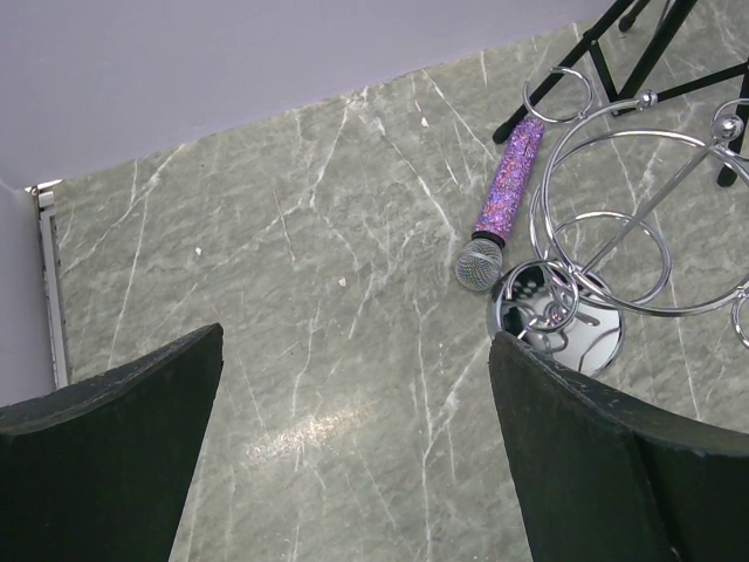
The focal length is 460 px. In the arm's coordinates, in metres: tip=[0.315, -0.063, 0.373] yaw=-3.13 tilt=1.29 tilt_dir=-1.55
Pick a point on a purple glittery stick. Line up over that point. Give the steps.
Purple glittery stick: at (503, 201)
Spot straight below the gripper: (380, 436)
Error right in the picture ~ 0.141 m
Error up in the picture ~ 0.255 m
Picture right, in the arm's axes = (cos(yaw), sin(yaw)) = (cos(-3.13), sin(-3.13)) = (-1.000, -0.012)
Picture up, in the arm's axes = (-sin(yaw), cos(yaw)) = (0.012, -1.000)
Move = error right * picture right + error up * picture up = 0.141 * (-1.000, -0.012) + 0.255 * (0.012, -1.000) = (-0.138, -0.257) m
Target = tip + move = (0.315, -0.063) + (-0.138, -0.257) = (0.177, -0.320) m
Distance to move = sqrt((-0.138)**2 + (-0.257)**2) = 0.292 m
Lined up before moving (within 0.02 m)? 0.292 >= 0.02, so no
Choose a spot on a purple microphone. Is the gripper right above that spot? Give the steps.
Purple microphone: at (480, 260)
Spot straight below the gripper: (380, 436)
Error right in the picture ~ 0.107 m
Error up in the picture ~ 0.177 m
Picture right, in the arm's axes = (cos(yaw), sin(yaw)) = (cos(-3.13), sin(-3.13)) = (-1.000, -0.012)
Picture up, in the arm's axes = (-sin(yaw), cos(yaw)) = (0.012, -1.000)
Move = error right * picture right + error up * picture up = 0.107 * (-1.000, -0.012) + 0.177 * (0.012, -1.000) = (-0.105, -0.178) m
Target = tip + move = (0.315, -0.063) + (-0.105, -0.178) = (0.210, -0.241) m
Distance to move = sqrt((-0.105)**2 + (-0.178)**2) = 0.207 m
Lined up (within 0.02 m)? 0.207 >= 0.02, so no
